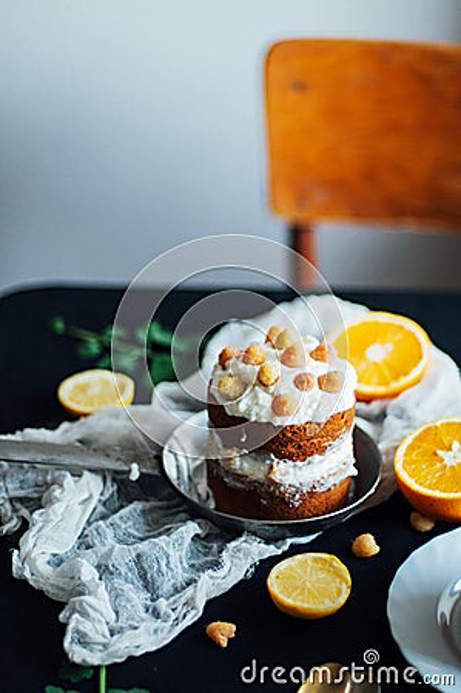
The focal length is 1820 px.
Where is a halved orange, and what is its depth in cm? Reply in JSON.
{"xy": [384, 353], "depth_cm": 142.0}
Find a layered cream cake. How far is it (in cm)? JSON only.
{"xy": [281, 428], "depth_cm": 123.3}
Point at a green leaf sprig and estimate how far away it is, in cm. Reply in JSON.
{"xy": [128, 347], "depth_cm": 147.6}
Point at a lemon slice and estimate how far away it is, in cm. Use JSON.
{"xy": [309, 585], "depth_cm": 119.4}
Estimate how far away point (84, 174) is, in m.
1.971
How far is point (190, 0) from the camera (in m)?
1.873
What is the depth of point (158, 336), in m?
1.490
